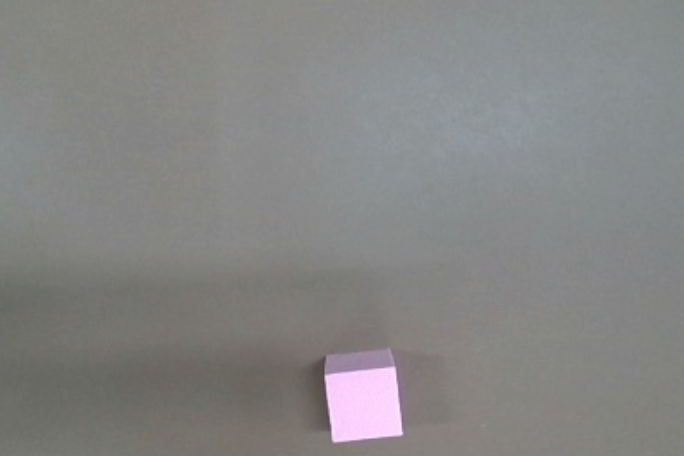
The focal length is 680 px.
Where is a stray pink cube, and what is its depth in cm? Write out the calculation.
Location: (362, 379)
Endpoints: (358, 353), (367, 439)
Span in pixels = √((367 − 358)² + (439 − 353)²) = 86 px
Physical span ≈ 7.3 cm
Distance from the camera = focal length × physical span ÷ span in pixels = 680 × 7.3 ÷ 86 = 57.7 cm
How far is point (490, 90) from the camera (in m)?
0.604
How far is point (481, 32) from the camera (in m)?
0.599
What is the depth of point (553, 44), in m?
0.599
